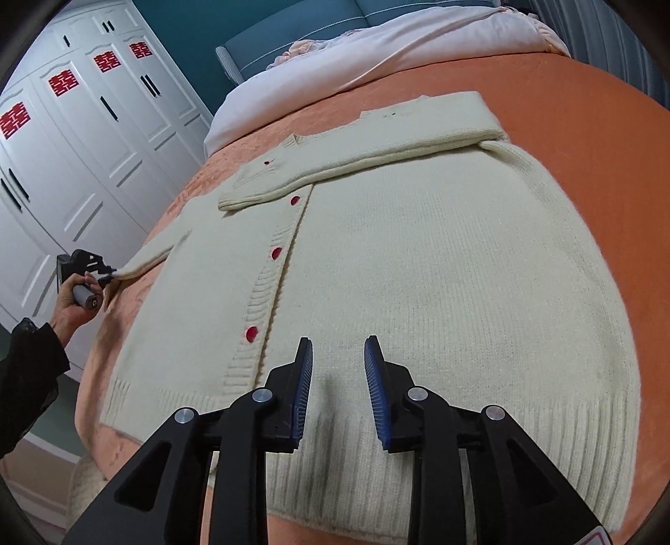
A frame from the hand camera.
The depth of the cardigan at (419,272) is 169 millimetres.
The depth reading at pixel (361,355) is 152 millimetres.
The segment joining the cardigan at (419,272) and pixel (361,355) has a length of 68 millimetres.
